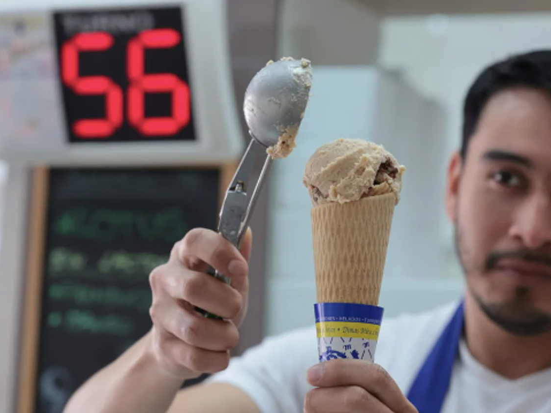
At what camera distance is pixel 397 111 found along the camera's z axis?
86.9 inches

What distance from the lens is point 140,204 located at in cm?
230

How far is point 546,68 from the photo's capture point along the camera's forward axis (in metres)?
1.33

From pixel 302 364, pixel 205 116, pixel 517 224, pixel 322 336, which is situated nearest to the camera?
pixel 322 336

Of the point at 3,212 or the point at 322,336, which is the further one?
the point at 3,212

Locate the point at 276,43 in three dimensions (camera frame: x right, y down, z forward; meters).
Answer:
(0.00, -0.48, 2.21)

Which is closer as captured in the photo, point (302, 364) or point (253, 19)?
point (302, 364)

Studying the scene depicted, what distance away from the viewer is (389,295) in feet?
6.90

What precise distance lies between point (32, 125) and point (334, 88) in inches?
35.8

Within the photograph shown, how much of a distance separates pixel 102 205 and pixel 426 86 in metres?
1.06

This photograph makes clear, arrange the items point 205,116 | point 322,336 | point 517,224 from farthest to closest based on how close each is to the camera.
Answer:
point 205,116, point 517,224, point 322,336

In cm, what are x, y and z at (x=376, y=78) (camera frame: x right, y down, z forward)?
(29, -37, 218)

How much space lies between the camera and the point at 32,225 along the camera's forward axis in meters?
2.37

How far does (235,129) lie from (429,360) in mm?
934

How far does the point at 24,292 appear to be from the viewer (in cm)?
236

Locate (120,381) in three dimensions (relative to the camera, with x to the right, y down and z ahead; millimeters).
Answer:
(-232, 262, 1115)

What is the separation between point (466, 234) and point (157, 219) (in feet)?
3.77

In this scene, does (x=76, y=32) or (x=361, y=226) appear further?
(x=76, y=32)

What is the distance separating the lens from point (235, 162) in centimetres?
219

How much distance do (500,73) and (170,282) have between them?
2.56 ft

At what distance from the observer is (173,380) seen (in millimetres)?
1075

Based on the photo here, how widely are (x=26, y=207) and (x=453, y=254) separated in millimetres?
1341

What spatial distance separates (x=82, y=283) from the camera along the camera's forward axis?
7.66ft
